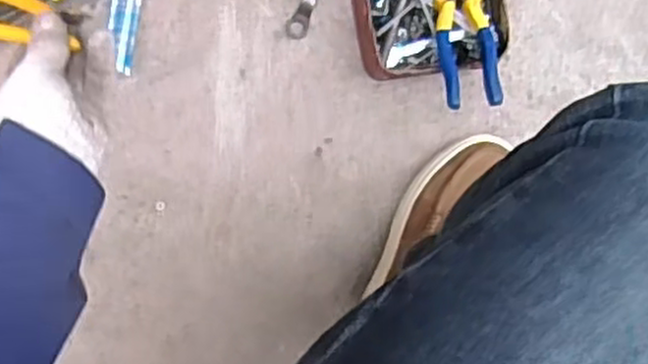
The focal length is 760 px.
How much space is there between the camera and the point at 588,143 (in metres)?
0.376

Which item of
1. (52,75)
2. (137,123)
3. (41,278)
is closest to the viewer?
(41,278)

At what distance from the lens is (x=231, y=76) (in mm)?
813

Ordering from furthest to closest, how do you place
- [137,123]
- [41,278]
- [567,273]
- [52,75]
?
[137,123] → [52,75] → [41,278] → [567,273]

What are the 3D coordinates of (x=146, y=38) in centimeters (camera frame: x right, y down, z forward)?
(-18.3, -14.8, 79.9)

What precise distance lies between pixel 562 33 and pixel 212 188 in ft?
1.413

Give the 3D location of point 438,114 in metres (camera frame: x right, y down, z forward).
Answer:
(0.127, -0.075, 0.841)

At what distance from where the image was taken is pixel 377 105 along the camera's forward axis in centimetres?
83.6

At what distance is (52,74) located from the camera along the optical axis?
1.794ft

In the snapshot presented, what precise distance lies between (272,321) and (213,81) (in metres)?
0.263

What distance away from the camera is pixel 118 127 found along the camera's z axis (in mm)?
793

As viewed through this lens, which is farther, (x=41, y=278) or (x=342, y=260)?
(x=342, y=260)

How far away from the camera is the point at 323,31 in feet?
2.711

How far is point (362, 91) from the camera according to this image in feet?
2.733

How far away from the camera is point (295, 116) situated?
32.40 inches

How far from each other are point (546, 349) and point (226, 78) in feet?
1.772

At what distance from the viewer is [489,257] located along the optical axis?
37.2 centimetres

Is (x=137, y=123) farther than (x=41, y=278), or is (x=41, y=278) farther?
(x=137, y=123)

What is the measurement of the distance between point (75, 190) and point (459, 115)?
0.467 metres

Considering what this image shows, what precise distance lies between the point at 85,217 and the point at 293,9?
392mm

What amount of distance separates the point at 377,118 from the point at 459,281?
47.5 cm

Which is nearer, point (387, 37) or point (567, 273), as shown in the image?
point (567, 273)

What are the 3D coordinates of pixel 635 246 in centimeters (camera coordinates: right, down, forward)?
(14.3, 3.0, 34.3)
